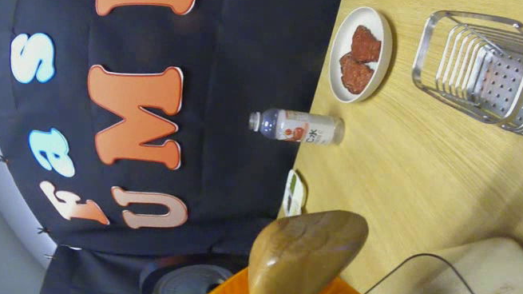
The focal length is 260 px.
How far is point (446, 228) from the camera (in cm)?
22.3
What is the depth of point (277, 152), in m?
0.824
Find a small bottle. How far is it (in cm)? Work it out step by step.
Pixel: (288, 126)
Opposite edges: (248, 120), (342, 133)
Apparent size = sqrt((342 - 248)**2 + (133 - 120)**2) = 95 px
Real size ~ 18.4 cm
Depth = focal length * real size / apparent size = 260 * 18.4 / 95 = 50.4 cm
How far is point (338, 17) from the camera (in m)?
0.561
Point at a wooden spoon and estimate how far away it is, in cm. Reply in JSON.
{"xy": [303, 274], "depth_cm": 7.4}
